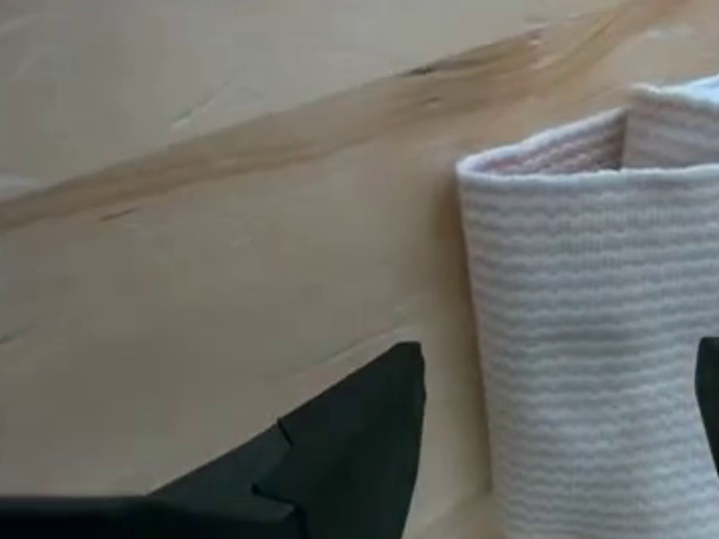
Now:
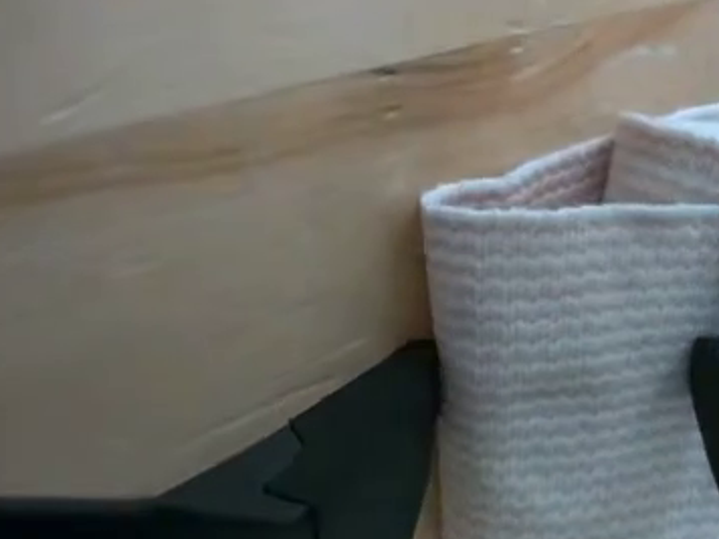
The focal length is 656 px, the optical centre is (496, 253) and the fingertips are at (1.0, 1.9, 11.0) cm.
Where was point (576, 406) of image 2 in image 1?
[600, 349]
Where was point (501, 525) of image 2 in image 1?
[537, 452]
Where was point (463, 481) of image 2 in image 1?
[503, 412]
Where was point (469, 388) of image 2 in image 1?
[501, 330]
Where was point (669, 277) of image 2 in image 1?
[686, 232]
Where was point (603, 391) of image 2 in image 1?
[624, 337]
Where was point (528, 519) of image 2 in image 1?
[560, 447]
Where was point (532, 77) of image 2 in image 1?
[553, 64]
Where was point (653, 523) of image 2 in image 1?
[676, 453]
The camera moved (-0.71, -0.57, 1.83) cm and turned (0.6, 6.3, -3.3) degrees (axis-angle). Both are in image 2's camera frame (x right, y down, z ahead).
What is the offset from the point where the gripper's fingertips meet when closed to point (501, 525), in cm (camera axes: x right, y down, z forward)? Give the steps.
In image 1: (537, 452)
Lens distortion: small
With the camera's turn undone = (537, 452) rotated by (-0.6, -6.3, 3.3) degrees = (453, 460)
Disparity in y = 460 - 525 = -65 px
Pixels from centre = 460 - 253 = 207 px
Depth = (focal length * move down - pixels from centre * move ahead) / disparity = (656 * (-0.57) - 207 * 1.83) / (-65) = (-373.92 - 378.81) / (-65) = -752.73 / (-65) = 11.6 cm
Right of the camera = (x - centre x) * depth / focal length = (501 - 496) * 11.6 / 656 = 0.1 cm
Down from the camera = (y - centre y) * depth / focal length = (525 - 253) * 11.6 / 656 = 4.8 cm
From the fingertips = (right, down, depth) - fingertips = (0.1, 4.8, 11.6) - (1.0, 1.9, 11.0) = (-0.9, 2.9, 0.6) cm
Would the fingertips close on that exact spot? no
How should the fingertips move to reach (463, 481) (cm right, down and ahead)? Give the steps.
In image 1: (503, 412)
Lens distortion: small
With the camera's turn undone = (503, 412) rotated by (-0.6, -6.3, 3.3) degrees = (421, 418)
Disparity in y = 418 - 481 = -63 px
Pixels from centre = 418 - 253 = 165 px
Depth = (focal length * move down - pixels from centre * move ahead) / disparity = (656 * (-0.57) - 165 * 1.83) / (-63) = (-373.92 - 301.95) / (-63) = -675.87 / (-63) = 10.7 cm
Right of the camera = (x - centre x) * depth / focal length = (463 - 496) * 10.7 / 656 = -0.5 cm
Down from the camera = (y - centre y) * depth / focal length = (481 - 253) * 10.7 / 656 = 3.7 cm
From the fingertips = (right, down, depth) - fingertips = (-0.5, 3.7, 10.7) - (1.0, 1.9, 11.0) = (-1.5, 1.8, -0.3) cm
Would the fingertips close on that exact spot? maybe
